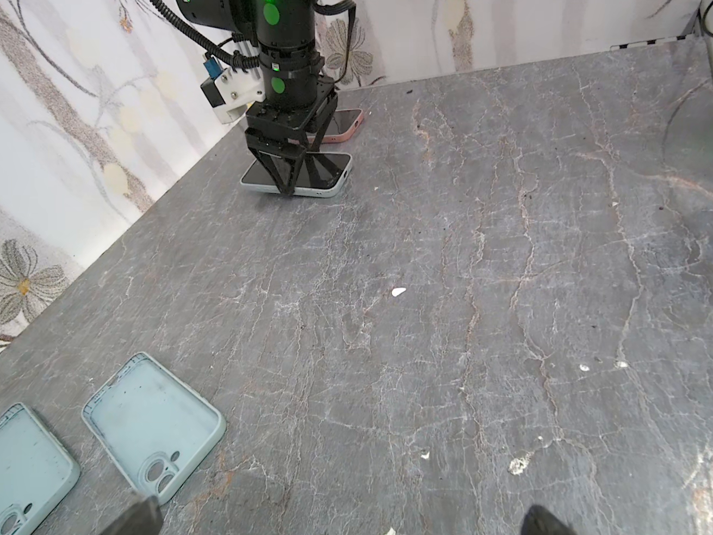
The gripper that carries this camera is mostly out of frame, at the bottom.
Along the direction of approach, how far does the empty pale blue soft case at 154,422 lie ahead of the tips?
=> The approach depth from the fingertips to the empty pale blue soft case at 154,422 is about 17.9 cm.
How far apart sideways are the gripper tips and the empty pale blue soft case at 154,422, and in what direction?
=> With respect to the gripper tips, the lateral displacement of the empty pale blue soft case at 154,422 is 15.6 cm left.
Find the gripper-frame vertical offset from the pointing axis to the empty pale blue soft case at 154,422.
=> For the arm to point straight at the empty pale blue soft case at 154,422, its up/down shift in the gripper's frame is 13.4 cm down.
